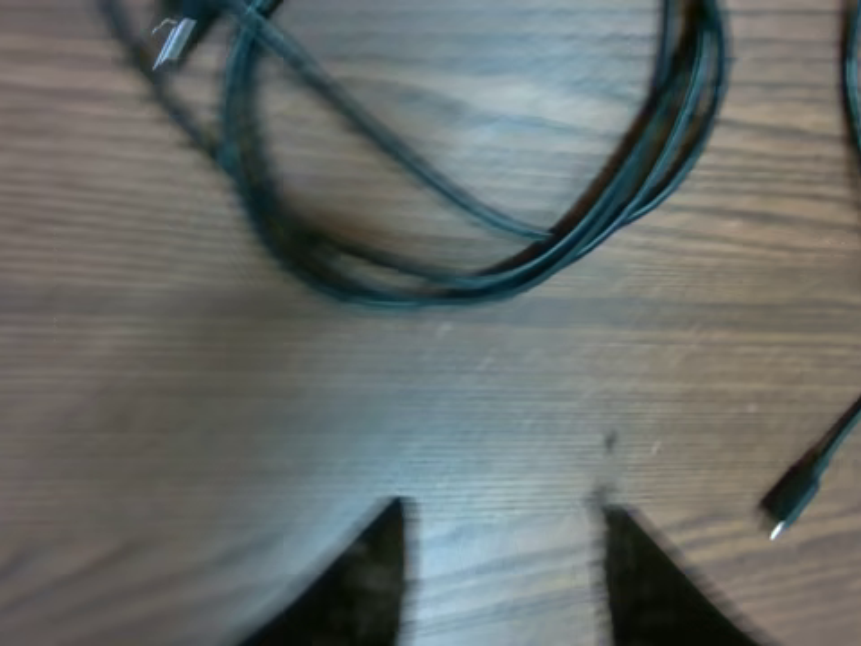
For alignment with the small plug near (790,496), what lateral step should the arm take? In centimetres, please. The sideways correction needed to align the end effector with the small plug near (790,496) is 11.9 centimetres right.
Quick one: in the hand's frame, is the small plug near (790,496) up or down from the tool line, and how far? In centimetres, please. The TCP, moving up or down in the tool frame to center on the small plug near (790,496), needs to go 10.4 centimetres down.
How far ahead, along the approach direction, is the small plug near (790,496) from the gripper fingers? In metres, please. The forward offset of the small plug near (790,496) from the gripper's fingertips along the tool axis is 0.121 metres.
